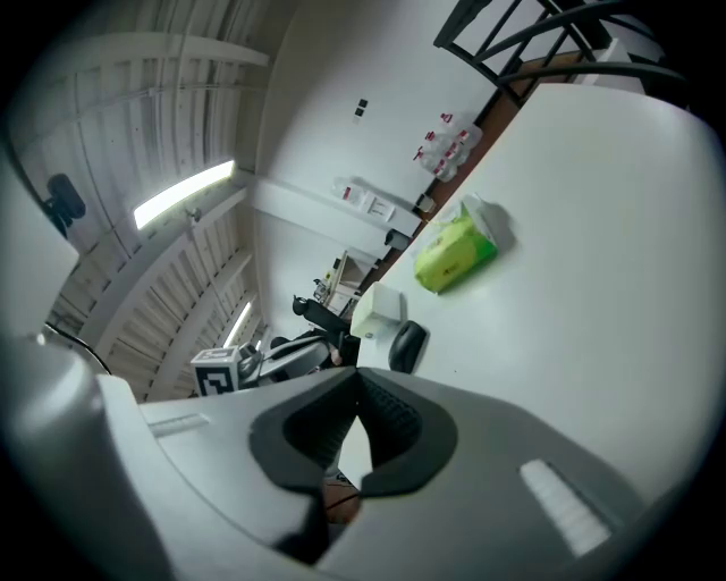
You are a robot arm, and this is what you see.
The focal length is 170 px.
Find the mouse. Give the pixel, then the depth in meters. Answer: (x=408, y=346), 0.29 m
